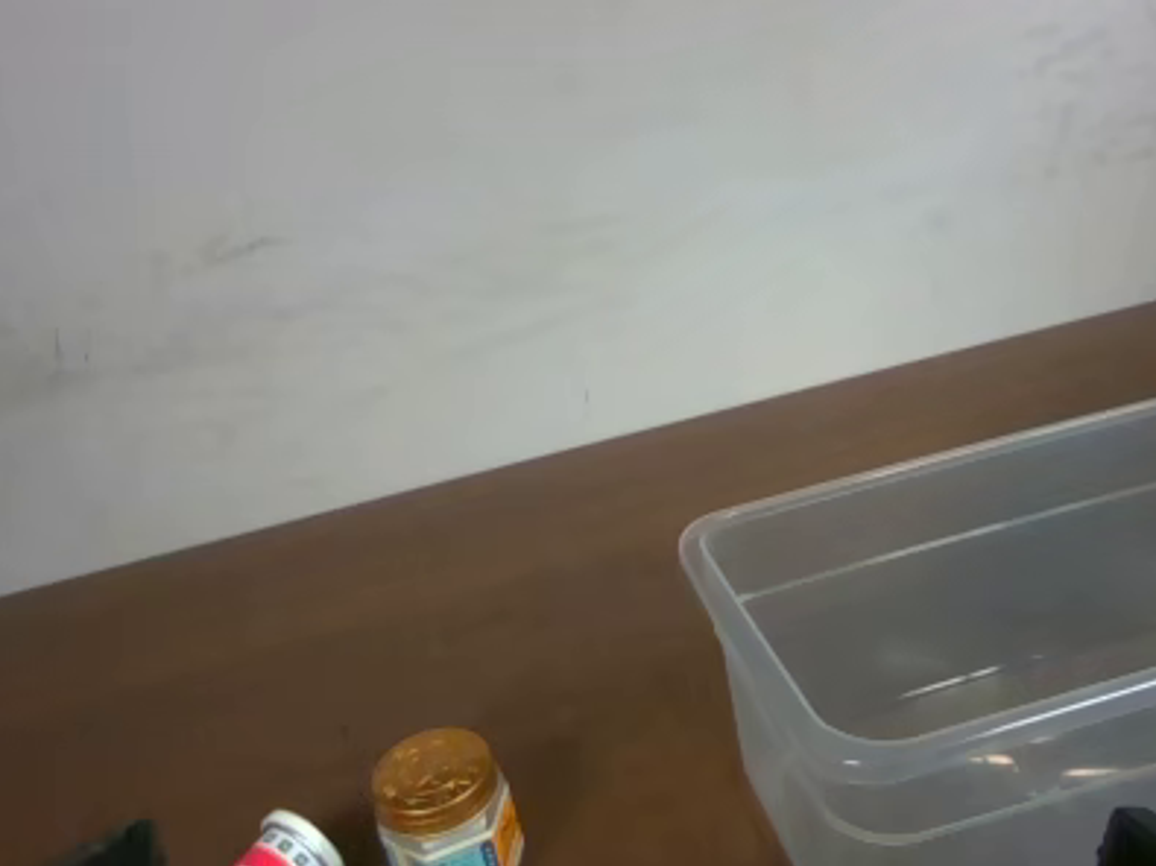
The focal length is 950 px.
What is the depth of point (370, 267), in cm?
56.5
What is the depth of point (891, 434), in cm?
59.5
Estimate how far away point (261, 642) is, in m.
0.487
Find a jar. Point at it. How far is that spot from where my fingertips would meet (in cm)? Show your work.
Where the fingertips would meet: at (632, 865), depth ≈ 9.5 cm
Jar: at (440, 788), depth ≈ 29.5 cm
Ahead = object depth - fingertip depth = 29.5 - 9.5 = 20.0 cm
Right of the fingertips ≈ -6.2 cm
Down from the fingertips ≈ 4.7 cm
Total distance = √(ahead² + right² + down²) = √(20.0² + (-6.2)² + 4.7²) = 21.5 cm
